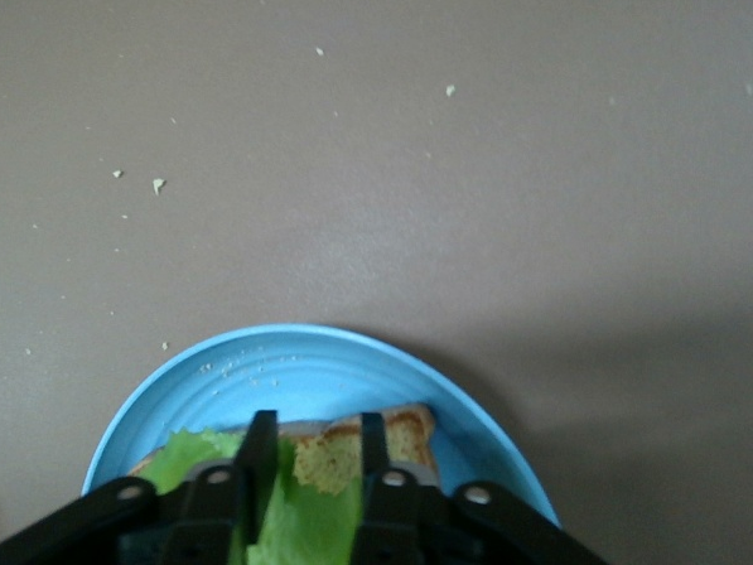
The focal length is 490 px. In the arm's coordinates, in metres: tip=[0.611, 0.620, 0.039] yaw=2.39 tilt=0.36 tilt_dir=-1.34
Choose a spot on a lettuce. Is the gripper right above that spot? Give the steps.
Lettuce: pixel (308, 527)
Where the gripper would land: (336, 429)
Gap right in the image ~ -0.002 m
Gap up in the image ~ -0.025 m
Image right, in the arm's axes = (cos(yaw), sin(yaw)) = (cos(2.39), sin(2.39)) = (-0.731, 0.683)
Image up, in the arm's axes = (-sin(yaw), cos(yaw)) = (-0.683, -0.731)
Move = gap right * image right + gap up * image up = -0.002 * (-0.731, 0.683) + (-0.025) * (-0.683, -0.731) = (0.019, 0.017) m
Target = tip + move = (0.611, 0.620) + (0.019, 0.017) = (0.630, 0.637) m
Length of the move = sqrt(0.019**2 + 0.017**2) = 0.025 m
Lined up (within 0.02 m)? 0.025 >= 0.02, so no
